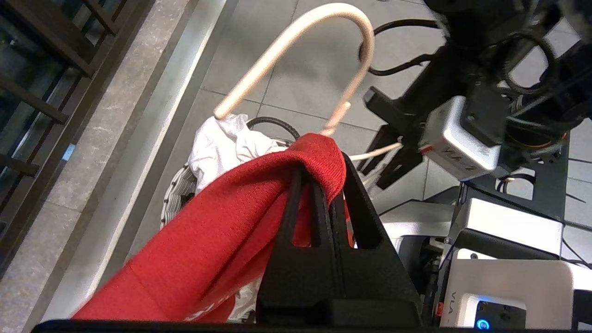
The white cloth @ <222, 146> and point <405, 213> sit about 45.4 centimeters from each other.
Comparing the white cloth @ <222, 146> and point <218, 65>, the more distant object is point <218, 65>.
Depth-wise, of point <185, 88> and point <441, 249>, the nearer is point <441, 249>.
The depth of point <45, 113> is 64.2 centimeters.
